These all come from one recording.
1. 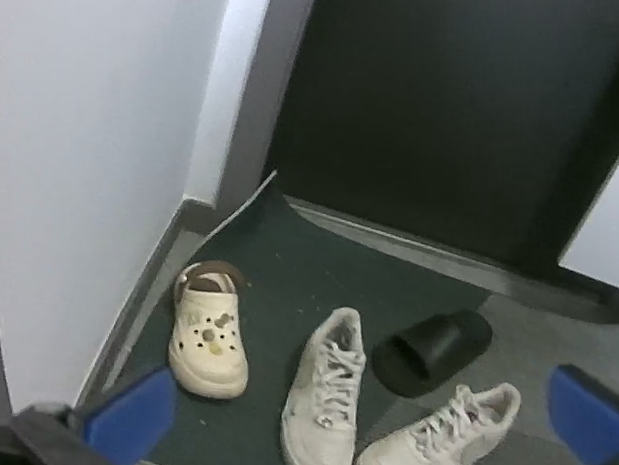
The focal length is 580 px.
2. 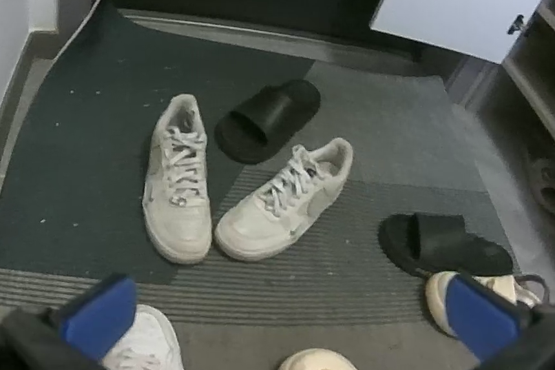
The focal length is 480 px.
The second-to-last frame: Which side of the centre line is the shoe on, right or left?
Left

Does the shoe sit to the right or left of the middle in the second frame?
Left

